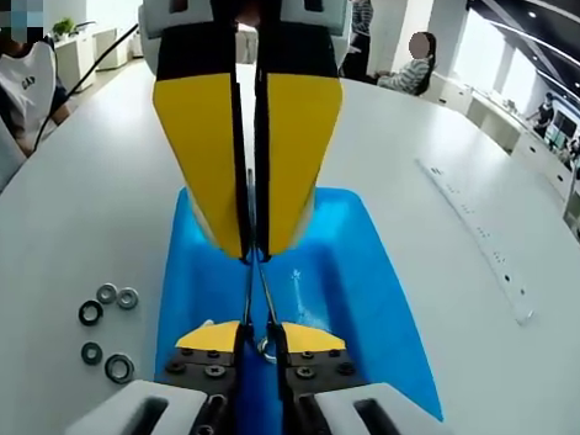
Tell me if the point at (275, 377) is farther away than the point at (350, 69). Yes or no?
=> No.
In the actual world, the container at (360, 300) is how far from the point at (352, 268)? (in metres) A rough figure will do. Reply in plain English.
=> From the container at (360, 300) to the point at (352, 268) it is 0.02 metres.
What's the z-distance of the container at (360, 300) from the camera? (in metres) A rough figure will do. Reply in plain English.
=> The container at (360, 300) is at a depth of 0.16 metres.
Of the point at (415, 80) and the point at (270, 221), which one is farther from the camera? Reply in plain English.
=> Of the point at (270, 221) and the point at (415, 80), the one sitting further away is the point at (415, 80).
Determine whether the point at (421, 42) or the point at (104, 323) is closer to the camera. Reply in plain English.
=> Looking at the point at (421, 42) and the point at (104, 323), what sits nearer the lens is the point at (104, 323).
the depth at the point at (352, 268)? (in metres) A rough figure will do. Reply in plain English.
=> The estimated depth of the point at (352, 268) from the camera is 0.17 metres.
